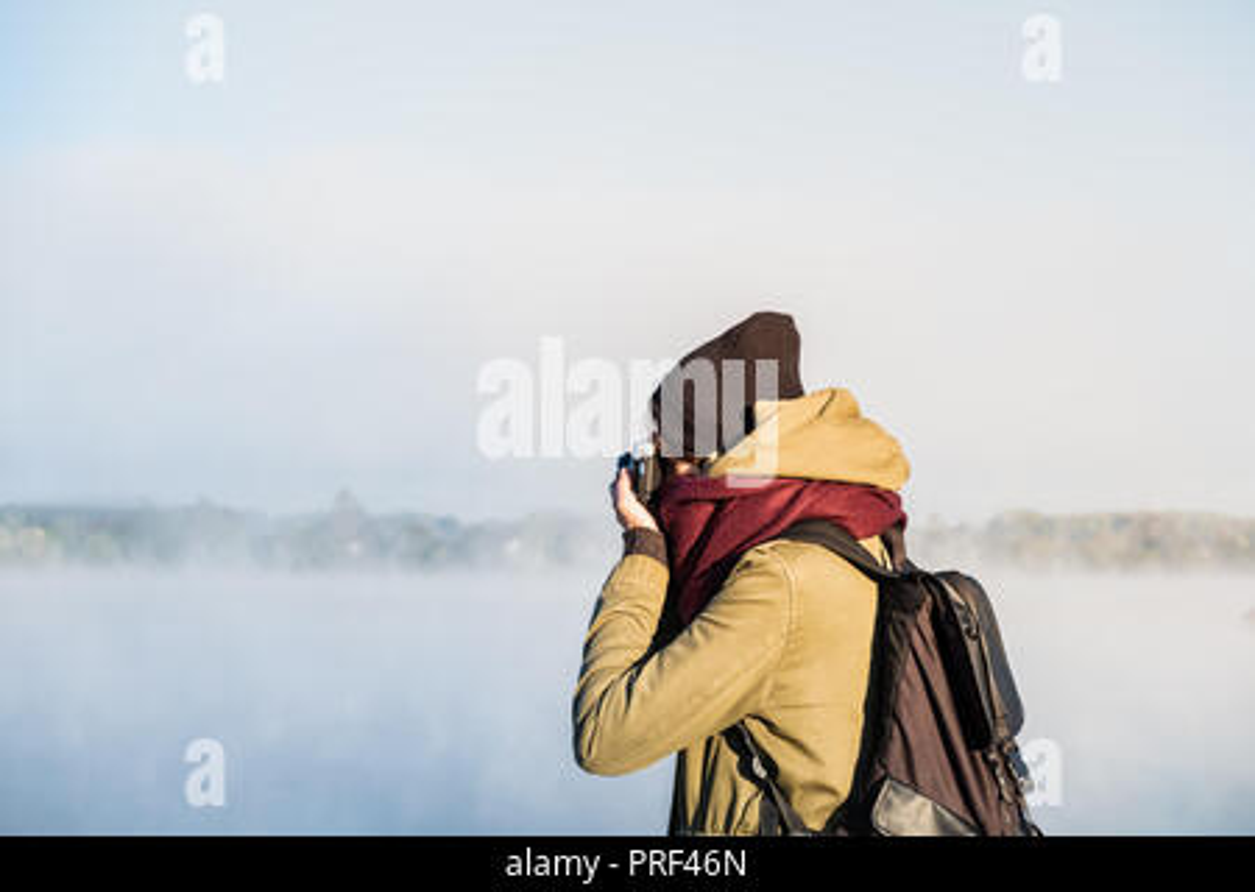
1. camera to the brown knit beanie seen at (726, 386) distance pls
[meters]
2.54 m.
